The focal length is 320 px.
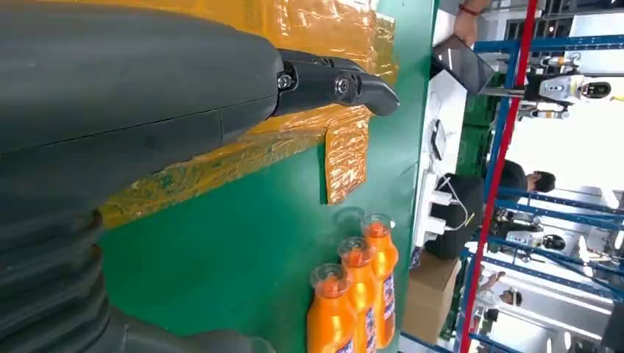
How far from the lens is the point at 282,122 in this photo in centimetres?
36.1

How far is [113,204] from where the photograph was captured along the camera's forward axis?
0.733ft

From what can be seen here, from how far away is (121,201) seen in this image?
228mm
